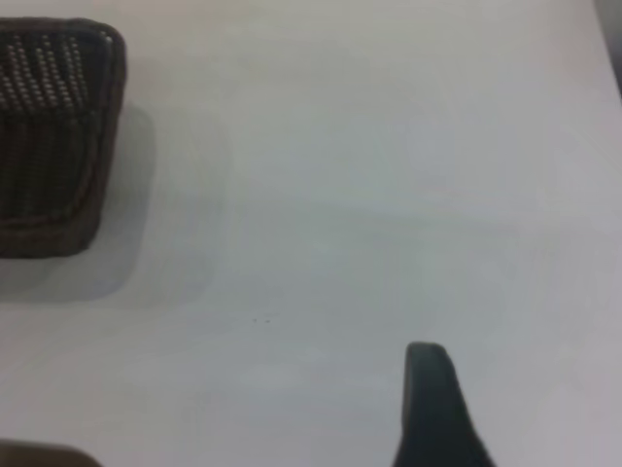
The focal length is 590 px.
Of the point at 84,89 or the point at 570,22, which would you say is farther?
the point at 570,22

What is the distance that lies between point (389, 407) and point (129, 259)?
23.2 cm

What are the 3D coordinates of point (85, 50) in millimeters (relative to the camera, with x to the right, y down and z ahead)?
(-175, -150, 473)

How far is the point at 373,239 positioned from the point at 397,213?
0.034 m

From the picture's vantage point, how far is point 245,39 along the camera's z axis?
0.610 meters

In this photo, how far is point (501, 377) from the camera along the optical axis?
1.434 ft

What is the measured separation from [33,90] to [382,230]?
1.040ft

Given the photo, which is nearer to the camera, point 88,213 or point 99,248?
point 88,213

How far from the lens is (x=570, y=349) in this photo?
0.450m

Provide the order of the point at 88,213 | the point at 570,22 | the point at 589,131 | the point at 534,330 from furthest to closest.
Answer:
the point at 570,22, the point at 589,131, the point at 534,330, the point at 88,213

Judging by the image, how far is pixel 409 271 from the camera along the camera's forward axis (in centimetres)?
47.9

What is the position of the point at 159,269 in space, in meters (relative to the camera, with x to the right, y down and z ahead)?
(-0.116, 0.025, 0.473)

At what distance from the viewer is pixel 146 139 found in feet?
1.770

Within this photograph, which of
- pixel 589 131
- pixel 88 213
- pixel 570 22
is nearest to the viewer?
pixel 88 213

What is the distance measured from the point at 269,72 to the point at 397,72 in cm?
12.8

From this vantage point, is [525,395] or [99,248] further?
[99,248]

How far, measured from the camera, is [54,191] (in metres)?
0.497

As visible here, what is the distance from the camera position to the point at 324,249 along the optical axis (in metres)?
0.487

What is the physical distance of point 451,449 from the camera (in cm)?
8.7

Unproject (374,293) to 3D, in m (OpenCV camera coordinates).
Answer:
(0.055, 0.043, 0.468)

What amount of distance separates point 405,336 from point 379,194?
0.132 metres

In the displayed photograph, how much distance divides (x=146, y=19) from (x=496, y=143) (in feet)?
1.232

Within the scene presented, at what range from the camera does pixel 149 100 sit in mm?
563
